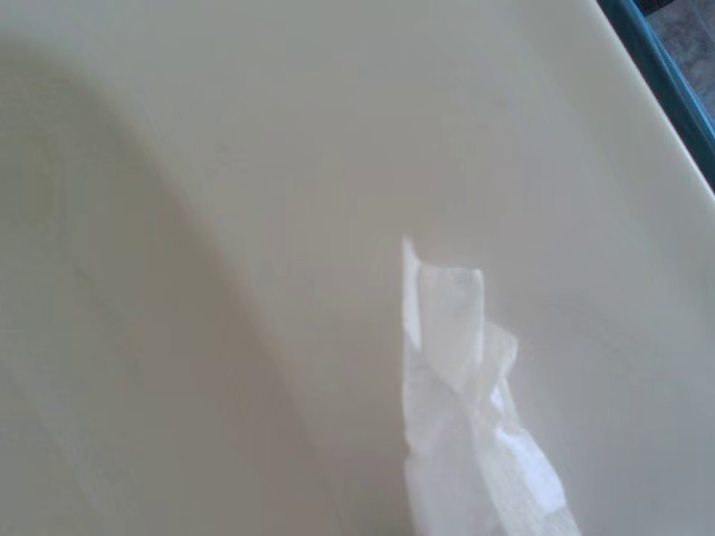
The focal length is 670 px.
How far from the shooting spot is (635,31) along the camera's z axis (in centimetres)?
61.9

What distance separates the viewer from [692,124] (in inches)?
23.98

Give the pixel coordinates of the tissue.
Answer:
[459, 402]

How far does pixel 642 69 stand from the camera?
63.0 centimetres

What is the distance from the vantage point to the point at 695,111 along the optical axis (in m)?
0.602
